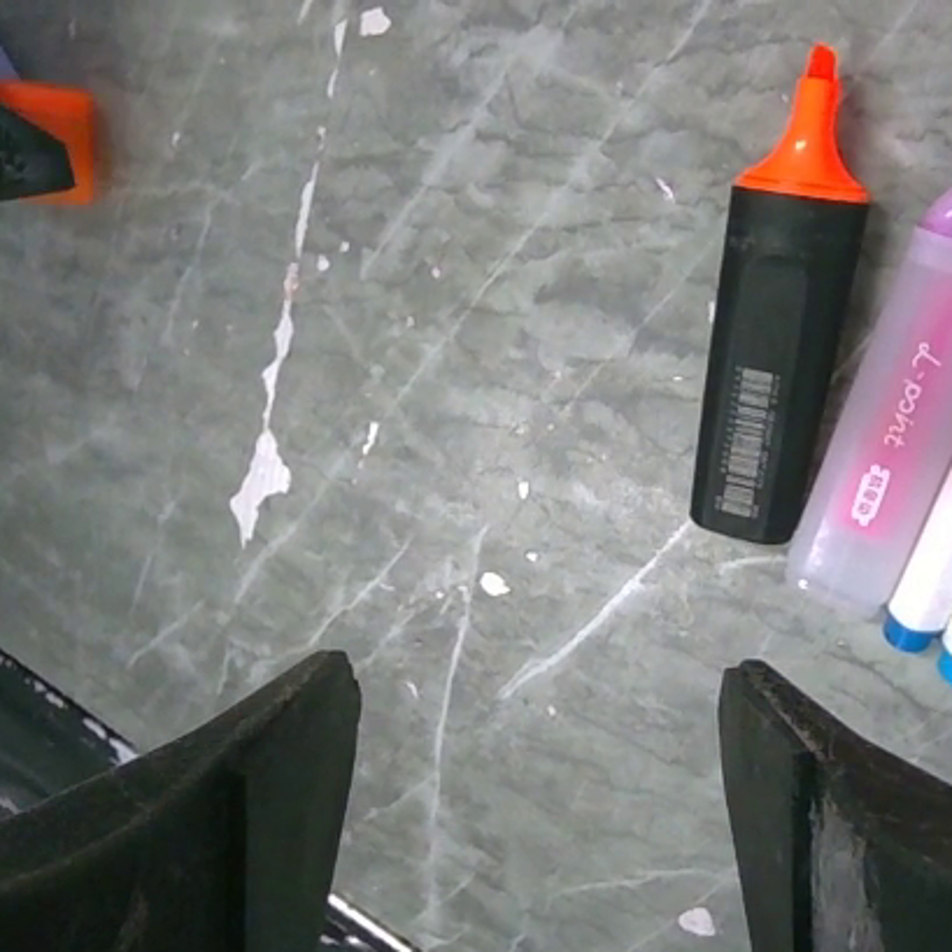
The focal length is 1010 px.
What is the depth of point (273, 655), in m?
0.32
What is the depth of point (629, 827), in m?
0.28
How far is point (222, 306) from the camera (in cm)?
28.8
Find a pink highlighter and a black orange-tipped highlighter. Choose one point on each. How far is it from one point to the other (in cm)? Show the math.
Pink highlighter: pixel (922, 396), depth: about 19.6 cm
Black orange-tipped highlighter: pixel (778, 350), depth: about 20.6 cm
Difference in the image plane: about 2.8 cm
Depth difference = 20.6 - 19.6 = 1.0 cm
Distance = sqrt(difference in the image plane^2 + depth difference^2) = sqrt(2.8^2 + 1.0^2) = 3.0 cm
